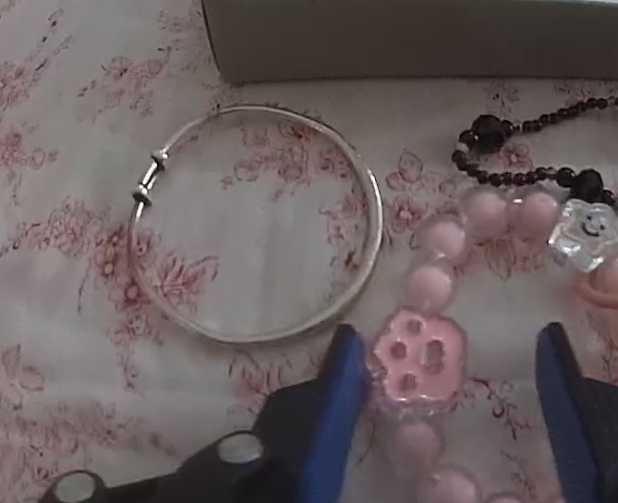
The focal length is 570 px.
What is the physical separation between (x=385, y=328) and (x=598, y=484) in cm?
6.7

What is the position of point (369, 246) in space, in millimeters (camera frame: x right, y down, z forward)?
(15, -1, 141)

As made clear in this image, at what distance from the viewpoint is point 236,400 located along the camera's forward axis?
128 millimetres

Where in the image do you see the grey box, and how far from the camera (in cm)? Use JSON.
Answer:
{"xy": [546, 52], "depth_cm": 15.1}

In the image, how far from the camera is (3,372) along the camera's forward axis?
0.447ft

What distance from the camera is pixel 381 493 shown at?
115 millimetres

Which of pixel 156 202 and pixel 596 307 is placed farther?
pixel 156 202

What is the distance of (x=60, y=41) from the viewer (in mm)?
196

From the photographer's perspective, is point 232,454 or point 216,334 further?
point 216,334

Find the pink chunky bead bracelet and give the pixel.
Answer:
(430, 470)

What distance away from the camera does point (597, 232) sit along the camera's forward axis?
133mm

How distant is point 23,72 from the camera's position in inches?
7.49

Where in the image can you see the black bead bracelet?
(574,153)

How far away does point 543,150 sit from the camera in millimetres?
152

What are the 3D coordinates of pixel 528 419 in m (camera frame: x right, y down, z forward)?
(0.048, 0.039, 0.118)

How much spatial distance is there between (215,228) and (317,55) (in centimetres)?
5.8

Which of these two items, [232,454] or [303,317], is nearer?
[232,454]

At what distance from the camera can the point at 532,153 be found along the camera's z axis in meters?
0.152

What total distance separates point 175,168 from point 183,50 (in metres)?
0.050
